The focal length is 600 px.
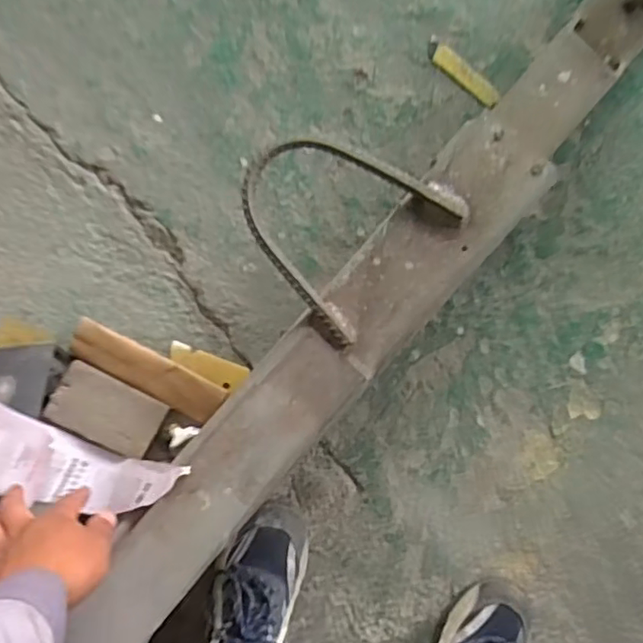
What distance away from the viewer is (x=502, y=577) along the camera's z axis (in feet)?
2.464

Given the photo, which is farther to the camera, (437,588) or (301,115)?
(437,588)

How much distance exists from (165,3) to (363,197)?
0.317 m

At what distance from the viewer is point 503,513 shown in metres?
0.760

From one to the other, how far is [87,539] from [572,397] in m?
0.558

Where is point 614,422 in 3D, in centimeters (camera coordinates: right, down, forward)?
(35.9, 12.4, 74.0)

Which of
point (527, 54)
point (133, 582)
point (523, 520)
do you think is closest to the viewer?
point (133, 582)

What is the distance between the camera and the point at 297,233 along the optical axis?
720mm

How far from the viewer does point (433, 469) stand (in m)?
0.756

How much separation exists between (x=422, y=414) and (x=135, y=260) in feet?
1.305

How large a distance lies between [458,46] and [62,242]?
52.0 cm

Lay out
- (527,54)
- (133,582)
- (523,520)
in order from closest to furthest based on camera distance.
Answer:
(133,582) < (527,54) < (523,520)

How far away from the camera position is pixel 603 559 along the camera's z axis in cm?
76.5

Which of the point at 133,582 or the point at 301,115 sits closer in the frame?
the point at 133,582

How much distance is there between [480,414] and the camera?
0.750 meters

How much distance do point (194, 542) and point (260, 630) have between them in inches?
6.78

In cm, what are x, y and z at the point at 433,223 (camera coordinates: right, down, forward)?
(11.2, -9.7, 60.1)

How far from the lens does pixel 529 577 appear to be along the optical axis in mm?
764

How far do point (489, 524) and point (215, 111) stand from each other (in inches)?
23.86

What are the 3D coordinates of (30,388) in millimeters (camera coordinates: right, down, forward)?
(-335, 78, 696)

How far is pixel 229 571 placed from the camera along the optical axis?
70.6 cm

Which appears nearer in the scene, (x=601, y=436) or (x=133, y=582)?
(x=133, y=582)

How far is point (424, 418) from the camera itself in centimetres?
74.7
